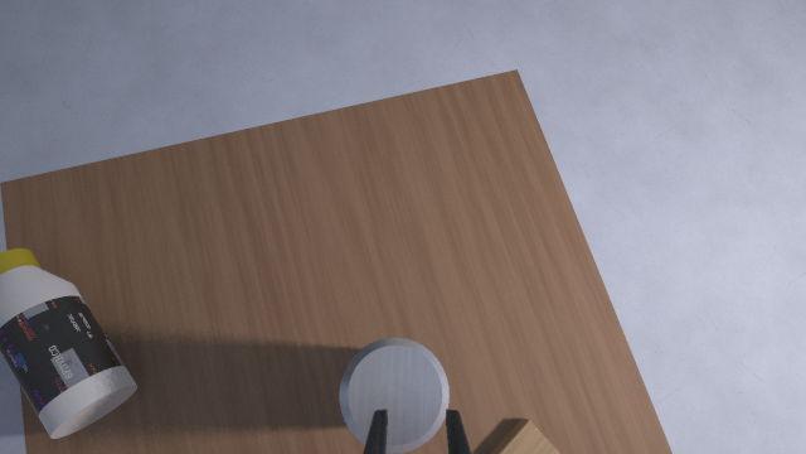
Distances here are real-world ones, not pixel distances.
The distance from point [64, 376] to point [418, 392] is 22.1 centimeters.
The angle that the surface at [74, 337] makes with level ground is 45 degrees.
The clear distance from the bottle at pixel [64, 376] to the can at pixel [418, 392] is 13.7 centimeters.
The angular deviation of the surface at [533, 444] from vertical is 90 degrees.
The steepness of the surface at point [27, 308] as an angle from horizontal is 15 degrees.
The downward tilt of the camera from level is 73 degrees.
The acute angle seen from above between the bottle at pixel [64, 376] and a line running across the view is 52 degrees.
